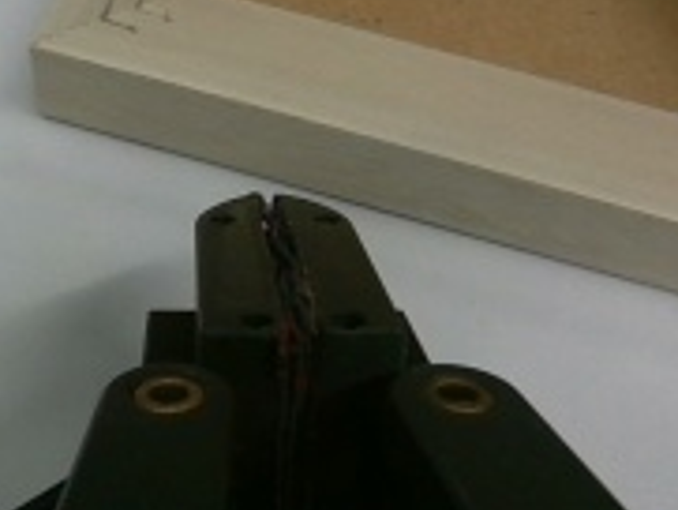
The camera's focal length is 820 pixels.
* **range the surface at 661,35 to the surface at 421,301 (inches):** 3
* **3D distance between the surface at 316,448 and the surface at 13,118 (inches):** 4
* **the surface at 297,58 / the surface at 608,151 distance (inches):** 2
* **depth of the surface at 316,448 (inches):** 3
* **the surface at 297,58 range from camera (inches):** 6
